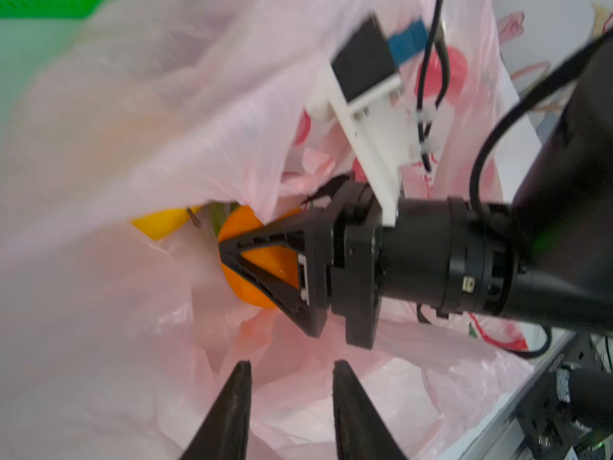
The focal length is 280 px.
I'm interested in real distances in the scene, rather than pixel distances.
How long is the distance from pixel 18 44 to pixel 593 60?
32.5cm

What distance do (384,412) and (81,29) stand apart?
37.4cm

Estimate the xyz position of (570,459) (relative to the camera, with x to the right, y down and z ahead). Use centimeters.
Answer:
(31.3, 25.5, 35.4)

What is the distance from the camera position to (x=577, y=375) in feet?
1.19

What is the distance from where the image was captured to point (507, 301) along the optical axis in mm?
133

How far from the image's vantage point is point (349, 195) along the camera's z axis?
15.6 cm

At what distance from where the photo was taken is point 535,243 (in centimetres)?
10.9

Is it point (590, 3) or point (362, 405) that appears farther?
point (590, 3)

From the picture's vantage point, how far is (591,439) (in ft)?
1.25

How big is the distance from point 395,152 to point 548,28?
63.1 cm

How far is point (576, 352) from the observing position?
405 millimetres

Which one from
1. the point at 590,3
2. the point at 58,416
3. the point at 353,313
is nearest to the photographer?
the point at 353,313

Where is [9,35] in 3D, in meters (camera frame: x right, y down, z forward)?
(-0.220, -0.134, 0.188)

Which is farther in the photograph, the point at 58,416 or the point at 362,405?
the point at 58,416

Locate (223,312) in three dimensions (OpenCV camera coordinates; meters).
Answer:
(-0.065, 0.059, 0.214)

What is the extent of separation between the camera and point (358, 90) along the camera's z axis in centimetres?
12.3

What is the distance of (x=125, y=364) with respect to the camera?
0.598ft

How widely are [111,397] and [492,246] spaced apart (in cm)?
23.6

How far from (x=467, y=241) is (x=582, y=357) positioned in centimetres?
44.3

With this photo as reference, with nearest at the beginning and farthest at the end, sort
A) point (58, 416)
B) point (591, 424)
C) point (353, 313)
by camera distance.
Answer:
1. point (353, 313)
2. point (58, 416)
3. point (591, 424)

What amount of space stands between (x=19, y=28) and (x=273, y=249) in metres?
0.25

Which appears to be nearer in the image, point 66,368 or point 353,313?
point 353,313

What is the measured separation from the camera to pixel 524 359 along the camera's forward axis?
18.7cm
